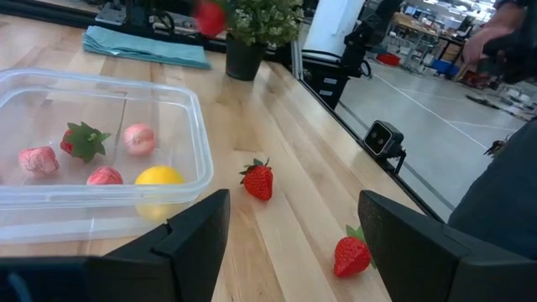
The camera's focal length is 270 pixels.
Best lateral move for the gripper to clear the green leafy cap at (82, 139): right.
With respect to the box at (101, 159), the fingertips show up on the right side of the frame.
